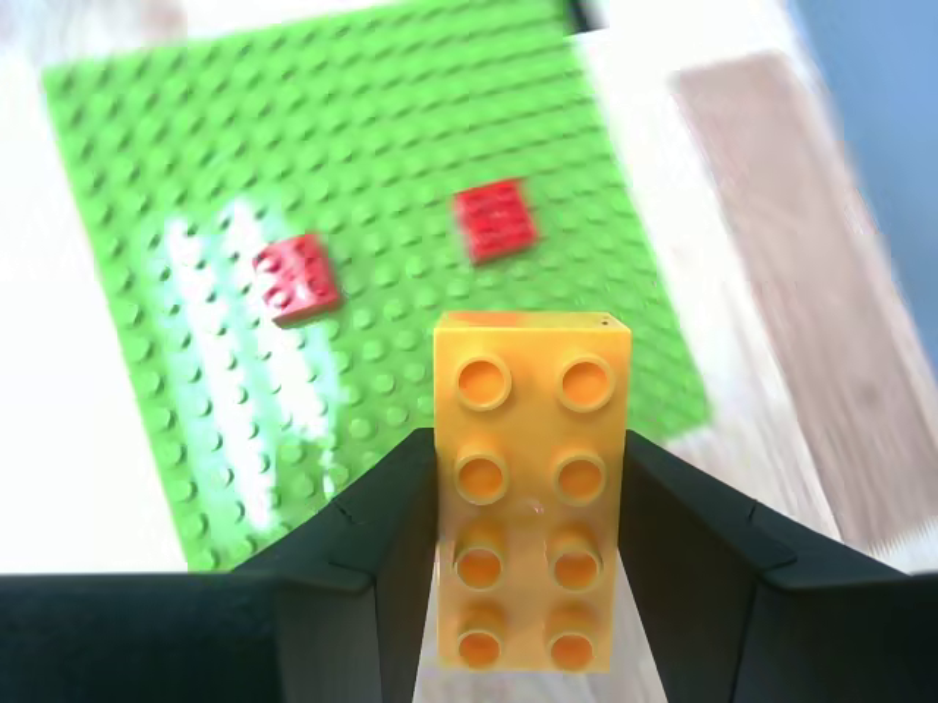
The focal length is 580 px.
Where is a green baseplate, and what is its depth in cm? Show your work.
Pixel: (340, 128)
Edge pixels: (116, 325), (620, 176)
Apparent size = √((620 − 116)² + (325 − 176)²) = 526 px
True size ≈ 25.3 cm
Distance = focal length × true size ÷ apparent size = 580 × 25.3 ÷ 526 = 27.9 cm
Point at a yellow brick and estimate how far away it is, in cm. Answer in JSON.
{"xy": [529, 384], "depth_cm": 9.5}
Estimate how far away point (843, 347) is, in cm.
32.0
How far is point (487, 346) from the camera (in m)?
0.094
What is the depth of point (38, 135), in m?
0.261
